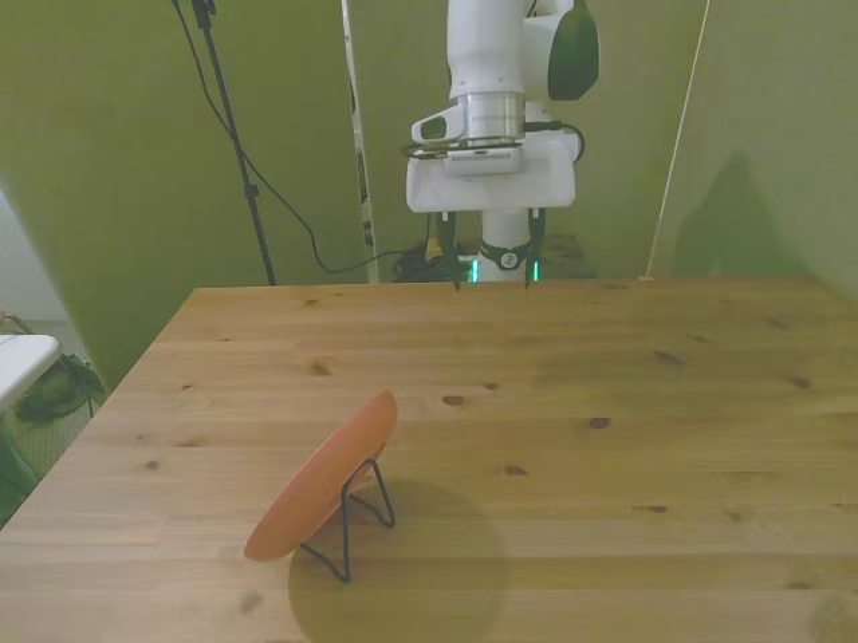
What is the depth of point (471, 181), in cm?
61.4
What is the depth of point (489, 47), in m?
0.548
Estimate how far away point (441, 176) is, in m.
0.621
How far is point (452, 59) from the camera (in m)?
0.577
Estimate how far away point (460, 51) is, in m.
0.561
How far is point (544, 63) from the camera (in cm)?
61.5
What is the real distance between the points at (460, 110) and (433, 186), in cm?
9.2
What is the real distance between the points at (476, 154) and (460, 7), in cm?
14.9
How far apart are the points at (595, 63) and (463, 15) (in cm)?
17.7
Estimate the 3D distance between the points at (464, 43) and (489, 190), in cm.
15.7
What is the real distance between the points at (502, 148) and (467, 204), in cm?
7.5
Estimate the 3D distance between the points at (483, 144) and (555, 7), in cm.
24.0
